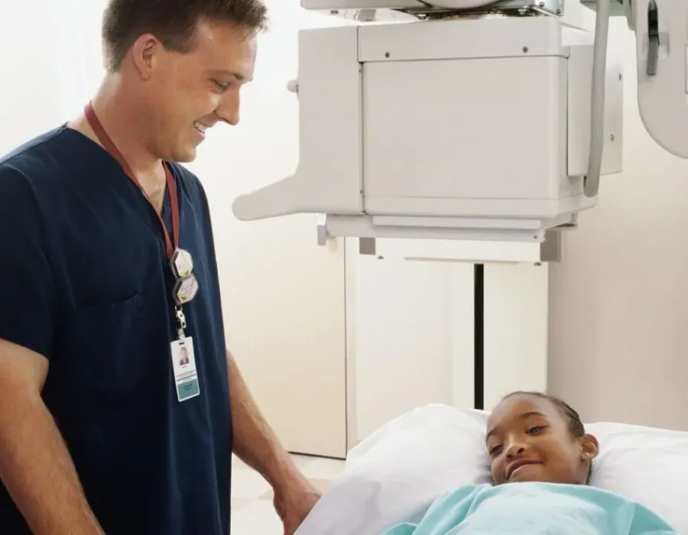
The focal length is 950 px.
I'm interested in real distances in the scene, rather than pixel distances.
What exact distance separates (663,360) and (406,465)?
1.60 meters

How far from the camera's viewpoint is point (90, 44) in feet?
12.4

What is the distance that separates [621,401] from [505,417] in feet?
4.79

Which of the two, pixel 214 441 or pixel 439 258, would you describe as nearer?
pixel 214 441

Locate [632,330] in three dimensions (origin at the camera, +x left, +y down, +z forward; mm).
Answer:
(-938, 205, 3074)

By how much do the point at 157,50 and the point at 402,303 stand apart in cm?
218

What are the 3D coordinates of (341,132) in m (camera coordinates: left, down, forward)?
(0.00, -0.16, 1.10)

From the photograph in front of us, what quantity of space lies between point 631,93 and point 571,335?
0.81 meters

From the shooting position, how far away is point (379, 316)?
3410 millimetres

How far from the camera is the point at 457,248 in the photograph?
2.64 meters

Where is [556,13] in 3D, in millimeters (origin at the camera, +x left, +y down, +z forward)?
(-243, -291, 1082)

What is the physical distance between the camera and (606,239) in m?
3.05

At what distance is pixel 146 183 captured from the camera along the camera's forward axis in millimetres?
1455

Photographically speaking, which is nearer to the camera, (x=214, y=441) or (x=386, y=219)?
(x=386, y=219)

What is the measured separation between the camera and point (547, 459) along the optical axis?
5.60ft

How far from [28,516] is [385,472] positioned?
715mm

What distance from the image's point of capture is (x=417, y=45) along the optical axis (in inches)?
41.6

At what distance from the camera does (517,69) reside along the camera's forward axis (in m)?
1.01

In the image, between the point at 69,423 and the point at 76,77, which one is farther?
the point at 76,77

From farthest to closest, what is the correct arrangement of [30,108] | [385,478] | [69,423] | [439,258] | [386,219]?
[30,108] → [439,258] → [385,478] → [69,423] → [386,219]

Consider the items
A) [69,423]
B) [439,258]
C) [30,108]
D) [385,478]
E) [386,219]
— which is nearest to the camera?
[386,219]

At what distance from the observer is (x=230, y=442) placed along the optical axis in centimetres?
157

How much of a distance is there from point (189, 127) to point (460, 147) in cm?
46
